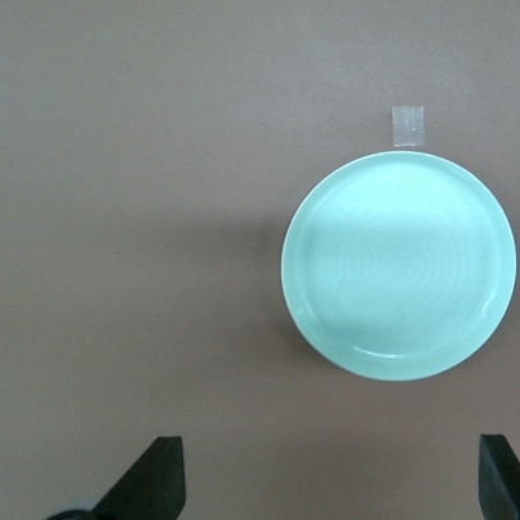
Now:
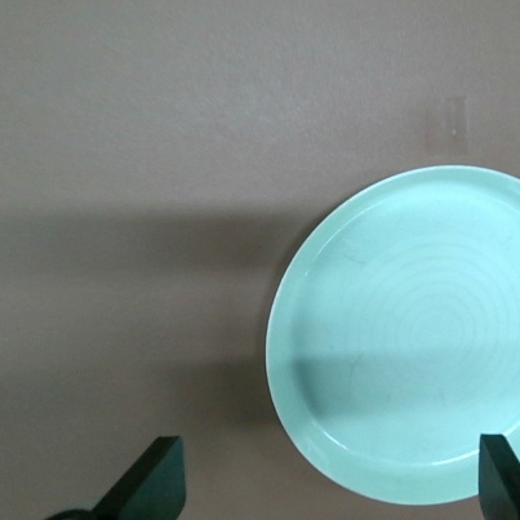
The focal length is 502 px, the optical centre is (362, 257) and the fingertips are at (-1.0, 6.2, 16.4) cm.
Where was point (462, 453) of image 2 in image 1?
[414, 352]
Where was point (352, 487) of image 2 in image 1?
[342, 365]
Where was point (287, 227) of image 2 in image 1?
[301, 187]
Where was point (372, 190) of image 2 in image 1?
[354, 163]
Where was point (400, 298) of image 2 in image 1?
[373, 240]
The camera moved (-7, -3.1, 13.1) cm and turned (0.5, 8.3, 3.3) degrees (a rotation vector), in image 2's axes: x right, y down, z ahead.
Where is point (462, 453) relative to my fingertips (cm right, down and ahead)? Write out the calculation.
In image 1: (414, 352)
Lens distortion: small
Corrected for the turn = (414, 352) rotated by (-0.5, -8.3, -3.3) degrees = (347, 355)
Disparity in x = 347 - 462 = -115 px
Pixels from centre = 347 - 362 = -15 px
Depth = (focal length * move right - pixels from centre * move ahead) / disparity = (502 * (-7) - (-15) * 13.1) / (-115) = (-3514 - (-196.5)) / (-115) = -3317.5 / (-115) = 28.8 cm
Right of the camera = (x - centre x) * depth / focal length = (462 - 362) * 28.8 / 502 = 5.7 cm
Down from the camera = (y - centre y) * depth / focal length = (453 - 257) * 28.8 / 502 = 11.2 cm
Offset = (right, down, depth) - fingertips = (5.7, 11.2, 28.8) - (-1.0, 6.2, 16.4) = (6.7, 5.0, 12.4) cm
Between the fingers? no
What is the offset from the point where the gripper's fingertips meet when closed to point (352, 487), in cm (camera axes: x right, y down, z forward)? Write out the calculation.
In image 1: (342, 365)
Lens distortion: small
Corrected for the turn = (342, 365) rotated by (-0.5, -8.3, -3.3) degrees = (275, 374)
Disparity in y = 374 - 487 = -113 px
Pixels from centre = 374 - 257 = 117 px
Depth = (focal length * move down - pixels from centre * move ahead) / disparity = (502 * (-3.1) - 117 * 13.1) / (-113) = (-1556.2 - 1532.7) / (-113) = -3088.9 / (-113) = 27.3 cm
Right of the camera = (x - centre x) * depth / focal length = (352 - 362) * 27.3 / 502 = -0.5 cm
Down from the camera = (y - centre y) * depth / focal length = (487 - 257) * 27.3 / 502 = 12.5 cm
Offset = (right, down, depth) - fingertips = (-0.5, 12.5, 27.3) - (-1.0, 6.2, 16.4) = (0.5, 6.3, 10.9) cm
Between the fingers? no
